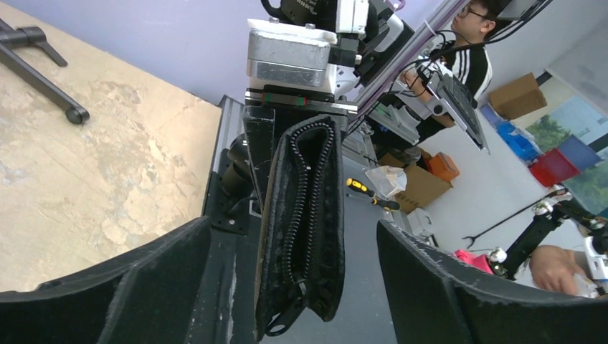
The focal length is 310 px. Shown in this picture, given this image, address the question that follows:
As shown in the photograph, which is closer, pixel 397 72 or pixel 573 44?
pixel 397 72

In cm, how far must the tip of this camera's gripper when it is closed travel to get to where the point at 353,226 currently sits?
65.4

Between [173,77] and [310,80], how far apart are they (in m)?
0.68

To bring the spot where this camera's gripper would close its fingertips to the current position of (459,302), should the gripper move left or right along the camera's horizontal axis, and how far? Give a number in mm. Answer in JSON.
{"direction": "right", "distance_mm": 37}

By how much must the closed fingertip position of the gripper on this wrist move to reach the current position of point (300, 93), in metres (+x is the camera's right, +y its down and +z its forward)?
(0.002, -0.080, 0.063)

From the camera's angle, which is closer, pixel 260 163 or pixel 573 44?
pixel 260 163

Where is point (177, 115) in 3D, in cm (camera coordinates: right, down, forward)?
(-27.8, -12.5, 65.0)

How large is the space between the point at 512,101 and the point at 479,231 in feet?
3.96

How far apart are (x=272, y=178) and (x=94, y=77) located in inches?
24.51

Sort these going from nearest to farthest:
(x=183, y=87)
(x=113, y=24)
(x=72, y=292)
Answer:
(x=72, y=292) < (x=113, y=24) < (x=183, y=87)

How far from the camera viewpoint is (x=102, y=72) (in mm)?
595

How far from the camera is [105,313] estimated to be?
0.06 meters

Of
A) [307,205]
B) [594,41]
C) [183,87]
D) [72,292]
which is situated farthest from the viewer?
[594,41]

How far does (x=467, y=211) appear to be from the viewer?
267.7 cm

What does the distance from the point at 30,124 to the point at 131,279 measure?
53.3cm

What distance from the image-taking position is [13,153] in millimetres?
413

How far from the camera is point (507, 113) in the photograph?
282.4 centimetres

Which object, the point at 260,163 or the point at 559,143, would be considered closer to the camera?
the point at 260,163

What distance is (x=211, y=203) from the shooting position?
0.55 m

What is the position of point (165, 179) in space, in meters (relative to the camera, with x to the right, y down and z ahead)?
(-0.249, 0.008, 0.535)

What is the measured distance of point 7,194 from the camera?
380mm

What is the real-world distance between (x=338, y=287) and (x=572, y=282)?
821 millimetres

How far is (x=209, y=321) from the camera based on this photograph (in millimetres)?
428

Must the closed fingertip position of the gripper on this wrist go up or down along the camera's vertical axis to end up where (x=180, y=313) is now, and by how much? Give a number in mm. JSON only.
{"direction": "down", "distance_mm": 21}

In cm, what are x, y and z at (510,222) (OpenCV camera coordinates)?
(159.2, 37.7, 240.5)

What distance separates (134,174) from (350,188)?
1.811 ft

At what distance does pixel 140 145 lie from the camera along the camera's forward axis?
1.790ft
